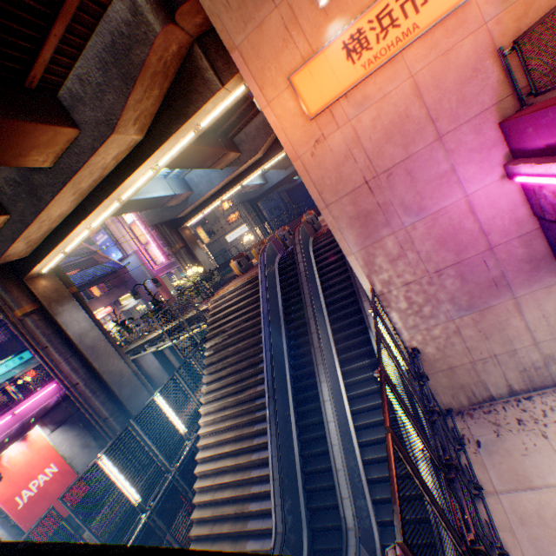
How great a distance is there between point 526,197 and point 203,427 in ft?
41.8

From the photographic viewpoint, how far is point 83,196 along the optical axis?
11625mm

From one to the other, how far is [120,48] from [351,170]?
7.52 metres

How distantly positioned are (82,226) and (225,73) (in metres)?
9.22

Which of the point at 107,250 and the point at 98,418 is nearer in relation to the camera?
the point at 98,418

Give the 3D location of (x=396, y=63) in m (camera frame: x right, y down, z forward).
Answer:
(2.65, -4.78, 6.20)

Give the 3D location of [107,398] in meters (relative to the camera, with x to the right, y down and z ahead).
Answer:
(-9.70, 6.83, 15.79)

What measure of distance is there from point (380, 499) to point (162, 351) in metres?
19.1

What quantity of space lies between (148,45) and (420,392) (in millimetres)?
11743

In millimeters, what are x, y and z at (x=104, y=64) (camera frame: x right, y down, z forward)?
(-5148, -6335, 8258)

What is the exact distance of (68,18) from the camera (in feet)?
24.2

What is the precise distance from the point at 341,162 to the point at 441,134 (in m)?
2.29

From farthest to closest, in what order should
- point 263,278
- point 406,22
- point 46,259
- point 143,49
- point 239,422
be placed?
point 46,259
point 263,278
point 239,422
point 143,49
point 406,22

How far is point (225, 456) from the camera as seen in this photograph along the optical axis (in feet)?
33.1

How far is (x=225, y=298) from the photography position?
14695mm

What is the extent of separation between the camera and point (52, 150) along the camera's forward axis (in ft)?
30.7

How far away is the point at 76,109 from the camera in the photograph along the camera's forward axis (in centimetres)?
899

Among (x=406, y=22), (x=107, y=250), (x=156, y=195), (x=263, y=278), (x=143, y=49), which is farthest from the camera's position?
(x=107, y=250)

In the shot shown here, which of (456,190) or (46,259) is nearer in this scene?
(456,190)

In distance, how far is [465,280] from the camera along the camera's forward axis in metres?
7.39

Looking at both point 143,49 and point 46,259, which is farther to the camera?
point 46,259

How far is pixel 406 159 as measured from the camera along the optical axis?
6.79 m

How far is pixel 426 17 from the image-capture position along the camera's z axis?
5742mm
